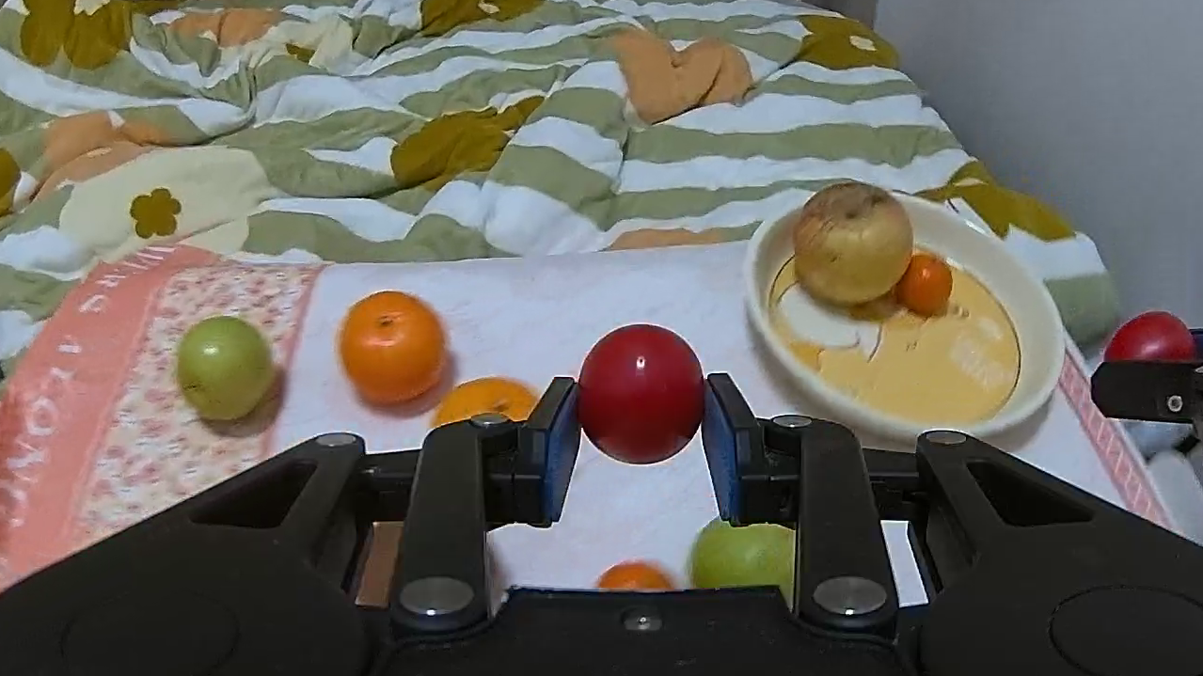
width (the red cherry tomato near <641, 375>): 25 millimeters
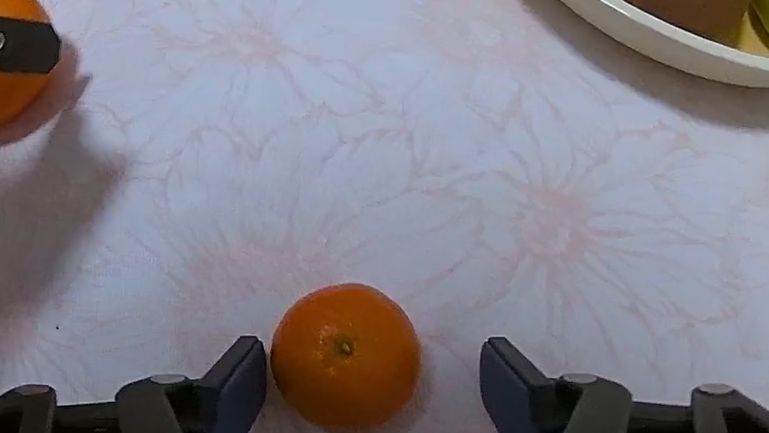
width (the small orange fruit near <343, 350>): 36 millimeters
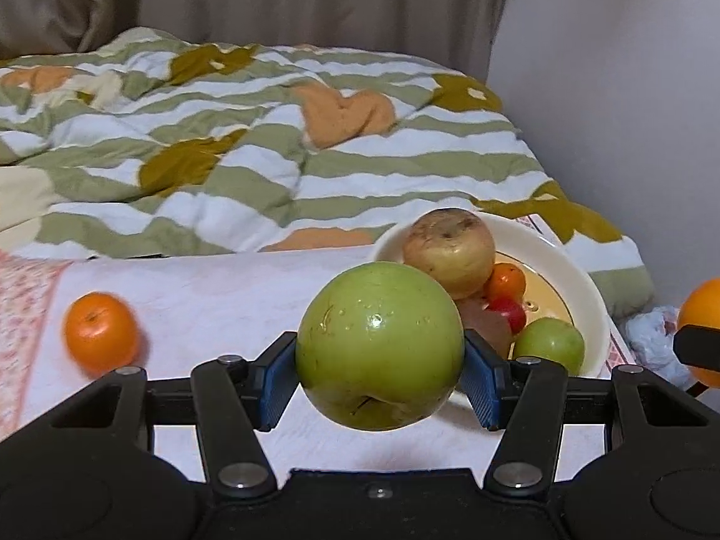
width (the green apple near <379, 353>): 48 millimeters
